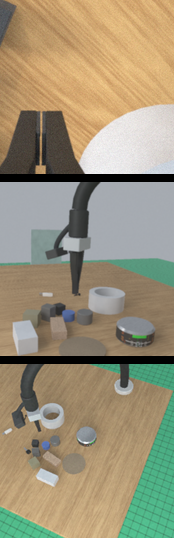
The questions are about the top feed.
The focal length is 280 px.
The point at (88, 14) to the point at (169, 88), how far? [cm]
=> ~6.5 cm
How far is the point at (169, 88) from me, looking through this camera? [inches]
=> ~6.7 in
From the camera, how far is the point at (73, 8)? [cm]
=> ~14.5 cm
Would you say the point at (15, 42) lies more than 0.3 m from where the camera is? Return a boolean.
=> False
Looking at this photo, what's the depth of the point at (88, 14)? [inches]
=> ~5.8 in
